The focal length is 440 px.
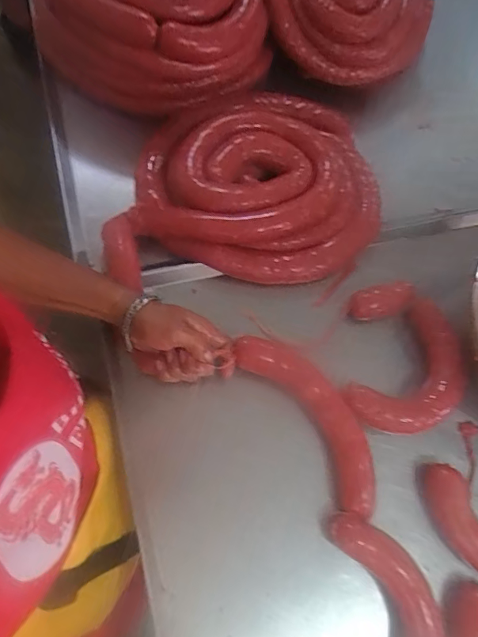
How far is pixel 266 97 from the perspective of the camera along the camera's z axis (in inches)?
25.60

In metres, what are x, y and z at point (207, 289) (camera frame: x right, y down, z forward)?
(-0.040, -0.037, 0.566)

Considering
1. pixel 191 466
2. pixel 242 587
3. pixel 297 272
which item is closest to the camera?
pixel 242 587

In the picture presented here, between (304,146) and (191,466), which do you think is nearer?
(191,466)

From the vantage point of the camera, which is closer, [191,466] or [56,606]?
[56,606]

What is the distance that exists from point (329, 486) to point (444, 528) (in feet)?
0.47

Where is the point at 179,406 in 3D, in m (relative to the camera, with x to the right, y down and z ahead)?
(-0.070, 0.105, 0.524)

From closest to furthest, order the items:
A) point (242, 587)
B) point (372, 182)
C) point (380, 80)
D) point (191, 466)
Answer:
1. point (242, 587)
2. point (191, 466)
3. point (372, 182)
4. point (380, 80)

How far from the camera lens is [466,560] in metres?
0.48

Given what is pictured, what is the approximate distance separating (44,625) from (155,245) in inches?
15.95

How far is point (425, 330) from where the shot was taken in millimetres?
552

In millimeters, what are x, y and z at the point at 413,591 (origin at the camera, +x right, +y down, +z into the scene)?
(177, 277, 448)

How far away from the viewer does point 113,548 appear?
1.579ft

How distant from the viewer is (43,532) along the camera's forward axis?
31.2cm

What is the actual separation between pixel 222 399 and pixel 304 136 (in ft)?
1.19

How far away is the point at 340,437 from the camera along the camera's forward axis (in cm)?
49.3

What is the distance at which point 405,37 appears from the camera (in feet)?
2.06

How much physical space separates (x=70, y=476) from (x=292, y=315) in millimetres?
329

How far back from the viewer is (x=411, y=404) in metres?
0.52

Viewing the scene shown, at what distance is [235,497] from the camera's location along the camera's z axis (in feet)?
1.62

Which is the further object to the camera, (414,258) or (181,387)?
(414,258)

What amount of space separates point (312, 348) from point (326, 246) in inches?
5.31

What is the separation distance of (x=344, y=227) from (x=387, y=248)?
75mm
